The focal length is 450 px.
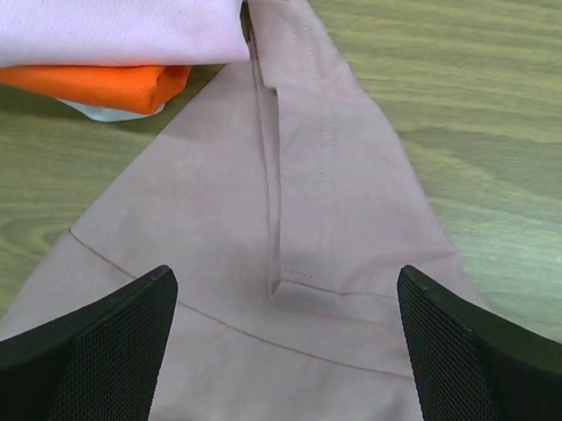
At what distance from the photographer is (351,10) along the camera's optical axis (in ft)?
0.729

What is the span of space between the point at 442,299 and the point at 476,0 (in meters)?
0.176

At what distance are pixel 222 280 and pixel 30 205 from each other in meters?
0.106

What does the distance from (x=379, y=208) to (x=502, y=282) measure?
2.71 inches

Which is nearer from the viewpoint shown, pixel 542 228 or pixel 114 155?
pixel 542 228

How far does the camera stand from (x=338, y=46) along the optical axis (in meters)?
0.222

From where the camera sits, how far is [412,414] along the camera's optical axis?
0.680 feet

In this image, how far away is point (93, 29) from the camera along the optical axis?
0.162 metres

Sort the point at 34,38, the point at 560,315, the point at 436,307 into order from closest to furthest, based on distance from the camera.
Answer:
the point at 436,307, the point at 34,38, the point at 560,315

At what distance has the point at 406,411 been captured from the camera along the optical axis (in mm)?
208

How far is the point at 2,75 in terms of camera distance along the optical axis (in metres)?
0.172

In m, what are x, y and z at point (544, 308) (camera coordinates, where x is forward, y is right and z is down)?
(0.206, 0.126, 0.047)

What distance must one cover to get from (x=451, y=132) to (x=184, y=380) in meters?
0.176

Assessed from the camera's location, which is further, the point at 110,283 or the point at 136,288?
the point at 110,283

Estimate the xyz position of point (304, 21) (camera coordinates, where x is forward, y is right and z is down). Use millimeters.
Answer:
(213, 11, -90)

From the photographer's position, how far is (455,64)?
0.709ft

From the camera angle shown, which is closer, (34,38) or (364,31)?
(34,38)

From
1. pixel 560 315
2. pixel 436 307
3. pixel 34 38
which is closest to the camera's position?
pixel 436 307

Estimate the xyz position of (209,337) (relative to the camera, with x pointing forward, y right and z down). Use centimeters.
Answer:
(21.6, -3.4, 6.1)

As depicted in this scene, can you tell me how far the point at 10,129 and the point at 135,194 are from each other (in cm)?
7.5

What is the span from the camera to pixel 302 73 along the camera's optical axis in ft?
0.707

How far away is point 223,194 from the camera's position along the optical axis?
221 millimetres

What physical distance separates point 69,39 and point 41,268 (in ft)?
0.379
